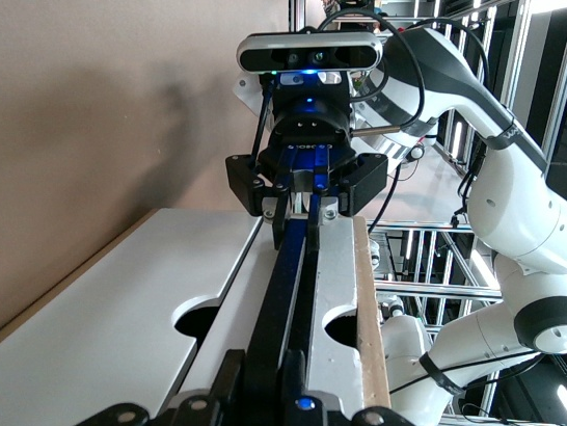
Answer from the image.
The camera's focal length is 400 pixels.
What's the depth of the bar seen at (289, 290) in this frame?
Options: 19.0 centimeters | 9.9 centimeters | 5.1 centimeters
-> 19.0 centimeters
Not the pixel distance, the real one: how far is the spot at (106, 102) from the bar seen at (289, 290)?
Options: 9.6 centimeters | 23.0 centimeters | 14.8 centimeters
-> 23.0 centimeters
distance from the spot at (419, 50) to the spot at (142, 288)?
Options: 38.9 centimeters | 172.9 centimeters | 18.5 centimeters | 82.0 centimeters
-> 38.9 centimeters
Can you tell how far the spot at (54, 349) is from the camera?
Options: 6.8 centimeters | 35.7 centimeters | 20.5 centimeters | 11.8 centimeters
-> 20.5 centimeters
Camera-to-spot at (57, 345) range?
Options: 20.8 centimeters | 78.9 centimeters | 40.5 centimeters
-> 20.8 centimeters
